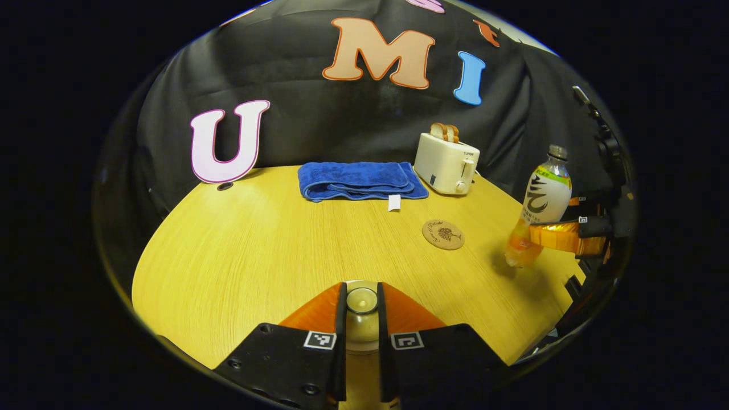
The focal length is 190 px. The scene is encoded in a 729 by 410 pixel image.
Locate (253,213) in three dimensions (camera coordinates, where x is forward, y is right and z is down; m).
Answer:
(0.337, -0.235, 0.011)

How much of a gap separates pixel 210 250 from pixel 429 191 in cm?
54.7

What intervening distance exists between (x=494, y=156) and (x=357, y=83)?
0.639 m

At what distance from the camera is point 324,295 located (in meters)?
0.119

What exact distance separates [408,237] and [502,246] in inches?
8.71

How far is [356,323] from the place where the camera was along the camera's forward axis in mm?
106

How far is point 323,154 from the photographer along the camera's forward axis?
55.5cm

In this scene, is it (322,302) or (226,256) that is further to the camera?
(226,256)

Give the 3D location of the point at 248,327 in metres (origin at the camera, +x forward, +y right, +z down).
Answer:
(0.139, -0.136, 0.158)

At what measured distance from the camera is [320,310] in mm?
99

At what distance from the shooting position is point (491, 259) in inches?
10.74

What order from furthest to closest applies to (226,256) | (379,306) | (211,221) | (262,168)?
1. (262,168)
2. (211,221)
3. (226,256)
4. (379,306)

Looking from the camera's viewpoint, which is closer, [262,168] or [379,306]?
[379,306]

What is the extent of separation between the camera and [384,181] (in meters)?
0.457

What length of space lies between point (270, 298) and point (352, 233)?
0.185m

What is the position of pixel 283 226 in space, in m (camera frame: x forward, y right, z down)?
(0.314, -0.148, 0.037)

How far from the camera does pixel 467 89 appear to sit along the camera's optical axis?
428 mm

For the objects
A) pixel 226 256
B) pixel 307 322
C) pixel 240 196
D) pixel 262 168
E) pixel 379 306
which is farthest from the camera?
pixel 262 168

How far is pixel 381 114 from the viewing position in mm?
491

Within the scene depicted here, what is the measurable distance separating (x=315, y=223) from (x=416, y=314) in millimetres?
272

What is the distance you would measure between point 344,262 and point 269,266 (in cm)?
11.4

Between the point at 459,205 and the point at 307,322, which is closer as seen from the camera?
the point at 307,322

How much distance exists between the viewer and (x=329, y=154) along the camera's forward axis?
558 millimetres
